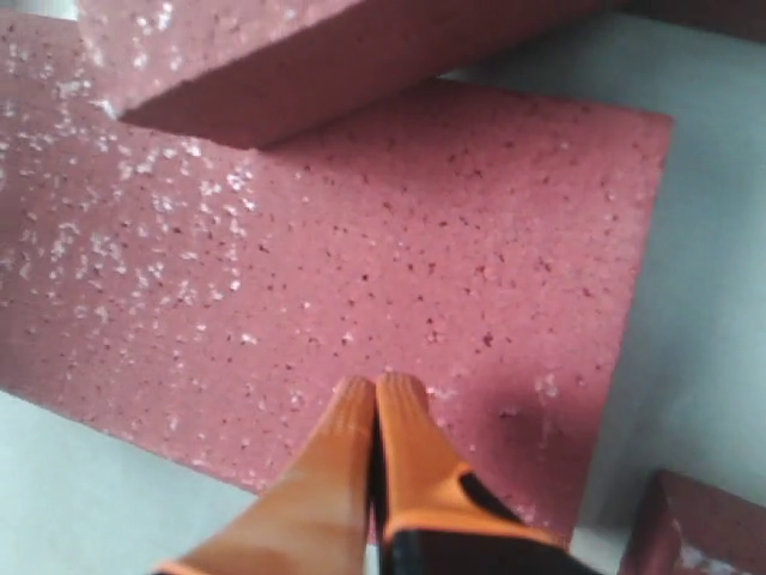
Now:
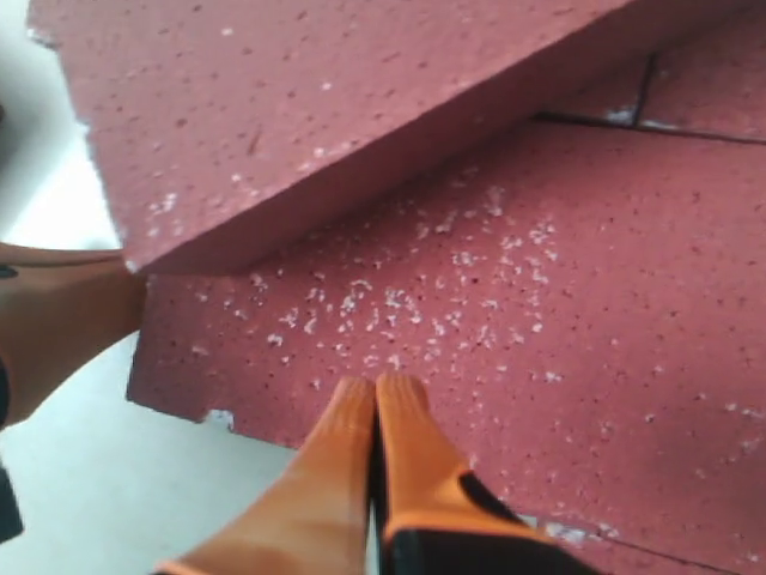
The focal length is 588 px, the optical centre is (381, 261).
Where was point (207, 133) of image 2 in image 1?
out of view
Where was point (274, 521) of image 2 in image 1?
on the gripper
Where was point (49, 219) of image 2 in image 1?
hidden
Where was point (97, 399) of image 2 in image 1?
hidden
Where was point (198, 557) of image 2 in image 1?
on the gripper
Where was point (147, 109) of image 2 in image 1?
out of view
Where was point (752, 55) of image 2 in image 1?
out of view
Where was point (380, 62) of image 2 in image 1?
out of view
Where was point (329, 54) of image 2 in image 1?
out of view
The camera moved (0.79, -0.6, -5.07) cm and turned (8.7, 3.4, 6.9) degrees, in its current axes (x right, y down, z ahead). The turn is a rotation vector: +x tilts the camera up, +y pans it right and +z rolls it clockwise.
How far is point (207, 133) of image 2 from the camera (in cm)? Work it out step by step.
In image 1: out of view, so can't triangulate
Depth ≈ 15.8 cm
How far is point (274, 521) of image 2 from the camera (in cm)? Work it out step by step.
In image 1: it moves with the camera, so can't triangulate
Depth ≈ 6.8 cm
